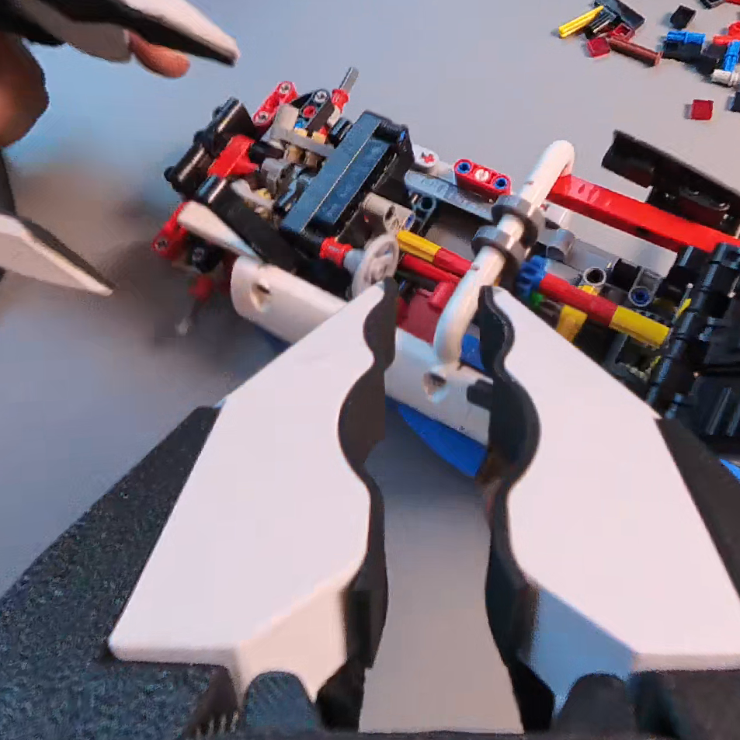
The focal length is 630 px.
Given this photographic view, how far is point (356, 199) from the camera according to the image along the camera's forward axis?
0.655 ft

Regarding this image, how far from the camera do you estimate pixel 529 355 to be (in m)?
0.106

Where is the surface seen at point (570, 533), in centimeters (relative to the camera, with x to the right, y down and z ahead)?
(2.5, 2.0, 7.4)

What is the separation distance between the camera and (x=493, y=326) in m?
0.123

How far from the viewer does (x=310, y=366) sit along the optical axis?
107 millimetres

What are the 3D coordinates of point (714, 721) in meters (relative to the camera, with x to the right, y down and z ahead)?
(0.032, 0.032, 0.055)

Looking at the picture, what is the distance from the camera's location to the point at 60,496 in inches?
9.62

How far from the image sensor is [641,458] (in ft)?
0.272

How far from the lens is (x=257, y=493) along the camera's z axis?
0.084m

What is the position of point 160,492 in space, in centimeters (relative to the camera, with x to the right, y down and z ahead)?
(-2.6, 1.6, 8.5)

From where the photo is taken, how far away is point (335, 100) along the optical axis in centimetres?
24.8

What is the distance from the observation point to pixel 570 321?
0.174m
